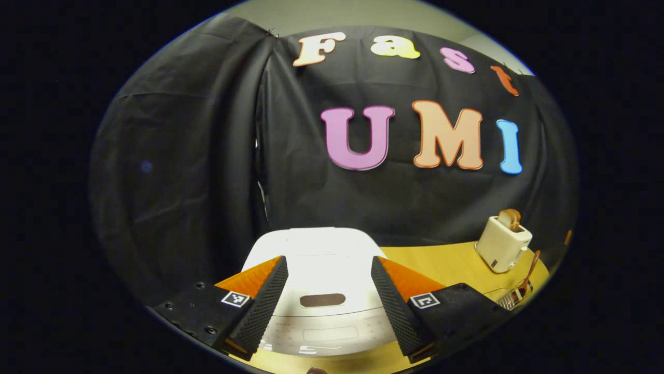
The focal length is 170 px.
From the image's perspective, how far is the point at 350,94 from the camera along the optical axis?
0.573 m

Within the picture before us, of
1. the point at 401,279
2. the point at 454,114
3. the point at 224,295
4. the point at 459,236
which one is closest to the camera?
the point at 224,295

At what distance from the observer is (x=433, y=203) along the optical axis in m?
0.581

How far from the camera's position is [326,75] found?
0.581m

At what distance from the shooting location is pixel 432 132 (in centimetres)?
49.0

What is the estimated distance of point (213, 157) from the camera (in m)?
0.464

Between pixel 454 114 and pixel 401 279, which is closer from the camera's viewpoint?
pixel 401 279

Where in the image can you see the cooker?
(316, 254)

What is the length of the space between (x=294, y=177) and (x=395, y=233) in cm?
52.4

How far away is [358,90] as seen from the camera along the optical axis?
0.557 meters

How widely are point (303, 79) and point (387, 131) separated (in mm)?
487

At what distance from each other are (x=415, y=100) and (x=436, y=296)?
673 millimetres

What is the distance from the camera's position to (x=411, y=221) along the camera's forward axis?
63.6 cm

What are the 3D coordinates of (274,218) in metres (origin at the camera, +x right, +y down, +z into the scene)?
(-0.278, 0.161, 0.767)

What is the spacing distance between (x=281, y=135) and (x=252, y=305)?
0.730m

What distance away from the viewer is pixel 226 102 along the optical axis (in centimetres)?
46.4

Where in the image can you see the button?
(322, 299)

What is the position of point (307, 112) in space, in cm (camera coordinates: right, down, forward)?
(-10.2, -37.4, 64.3)

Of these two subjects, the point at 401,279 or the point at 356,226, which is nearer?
the point at 401,279
